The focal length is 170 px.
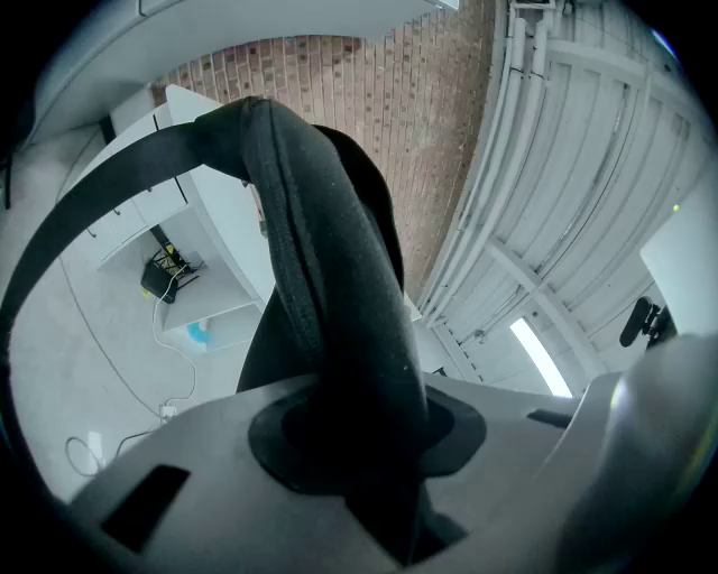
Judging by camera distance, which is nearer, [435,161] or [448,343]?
[435,161]

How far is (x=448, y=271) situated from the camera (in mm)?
2009

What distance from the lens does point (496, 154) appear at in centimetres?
94.0

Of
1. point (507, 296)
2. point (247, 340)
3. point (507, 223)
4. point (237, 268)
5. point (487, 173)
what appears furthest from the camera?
point (507, 296)

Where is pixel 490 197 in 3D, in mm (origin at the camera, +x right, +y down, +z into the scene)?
(1212, -816, 1235)

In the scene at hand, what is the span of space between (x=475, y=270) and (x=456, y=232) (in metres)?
0.699

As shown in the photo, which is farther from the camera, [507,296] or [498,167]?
[507,296]

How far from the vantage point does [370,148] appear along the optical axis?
0.925 meters

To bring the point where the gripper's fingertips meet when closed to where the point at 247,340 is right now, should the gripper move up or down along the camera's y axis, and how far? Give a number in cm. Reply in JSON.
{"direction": "down", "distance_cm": 29.5}

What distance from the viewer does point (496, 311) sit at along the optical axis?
185.9 cm

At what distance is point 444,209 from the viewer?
61.33 inches

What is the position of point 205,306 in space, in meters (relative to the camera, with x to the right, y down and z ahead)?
(-0.817, 0.111, 0.718)

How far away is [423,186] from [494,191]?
684 mm

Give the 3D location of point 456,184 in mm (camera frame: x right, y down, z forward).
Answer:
(926, -978, 1361)

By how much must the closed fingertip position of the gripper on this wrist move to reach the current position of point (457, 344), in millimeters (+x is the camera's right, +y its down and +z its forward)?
(1777, 1027, 2661)

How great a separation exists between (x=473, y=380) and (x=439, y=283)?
185.2 cm

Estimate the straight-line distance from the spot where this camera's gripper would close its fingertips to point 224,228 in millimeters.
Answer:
640

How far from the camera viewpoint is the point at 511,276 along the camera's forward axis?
1552mm

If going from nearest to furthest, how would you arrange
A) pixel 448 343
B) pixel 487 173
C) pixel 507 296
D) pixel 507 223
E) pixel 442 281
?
1. pixel 487 173
2. pixel 507 223
3. pixel 507 296
4. pixel 442 281
5. pixel 448 343

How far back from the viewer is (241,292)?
764mm

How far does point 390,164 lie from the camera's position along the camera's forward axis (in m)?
1.052

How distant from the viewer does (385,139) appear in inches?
35.53

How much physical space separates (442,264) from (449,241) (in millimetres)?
308

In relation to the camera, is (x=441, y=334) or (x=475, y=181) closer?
(x=475, y=181)

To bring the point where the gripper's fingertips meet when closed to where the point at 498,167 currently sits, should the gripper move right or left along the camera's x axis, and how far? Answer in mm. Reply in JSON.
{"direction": "right", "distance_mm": 1162}

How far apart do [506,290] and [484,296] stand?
0.367m

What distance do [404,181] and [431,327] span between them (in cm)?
266.5
